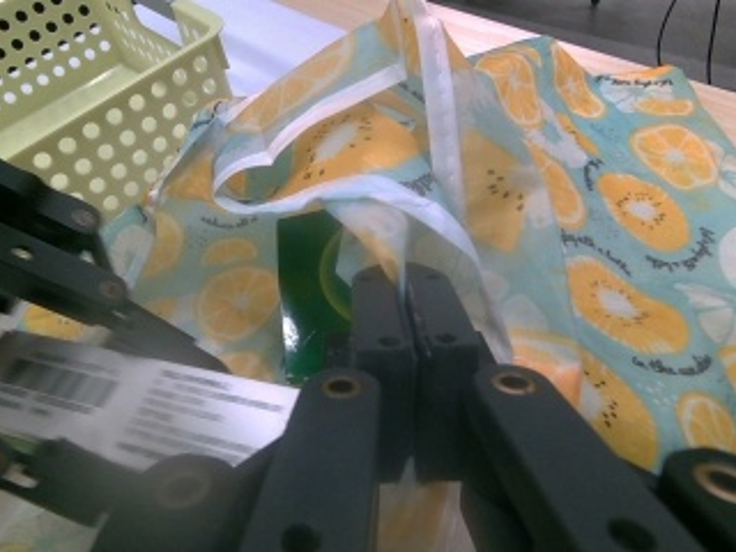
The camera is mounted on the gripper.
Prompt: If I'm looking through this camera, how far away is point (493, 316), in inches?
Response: Along the camera's viewing axis, point (493, 316) is 4.9 in out.

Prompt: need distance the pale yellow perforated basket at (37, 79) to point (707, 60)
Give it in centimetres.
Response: The pale yellow perforated basket at (37, 79) and point (707, 60) sit about 149.9 cm from each other.

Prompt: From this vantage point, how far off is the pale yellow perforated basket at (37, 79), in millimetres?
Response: From the lens, the pale yellow perforated basket at (37, 79) is about 398 mm away.

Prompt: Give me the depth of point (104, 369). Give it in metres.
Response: Point (104, 369) has a depth from the camera of 0.130 m.

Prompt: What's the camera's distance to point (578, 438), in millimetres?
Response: The distance from the camera to point (578, 438) is 61 mm.

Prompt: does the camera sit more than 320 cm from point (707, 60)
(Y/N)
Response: N

